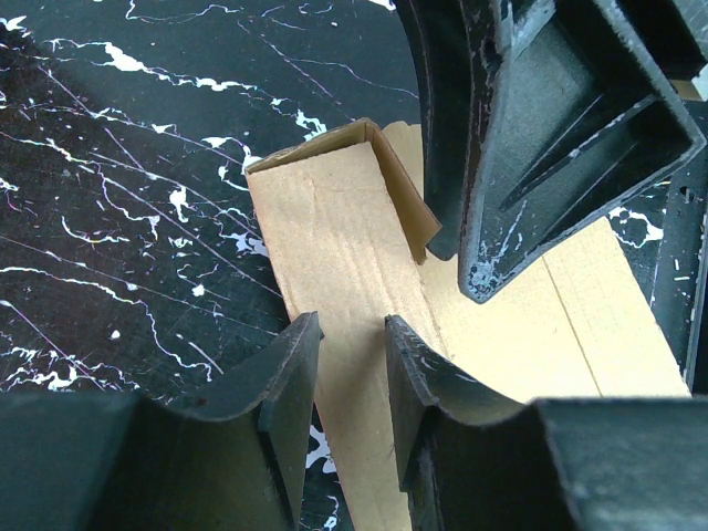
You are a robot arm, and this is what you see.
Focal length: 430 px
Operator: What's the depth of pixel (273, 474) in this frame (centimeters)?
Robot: Looks like 6.7 centimeters.
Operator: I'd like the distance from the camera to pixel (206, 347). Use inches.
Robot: Close to 9.2 inches.
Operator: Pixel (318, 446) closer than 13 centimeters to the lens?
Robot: no
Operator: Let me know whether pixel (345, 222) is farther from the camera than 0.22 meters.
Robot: no
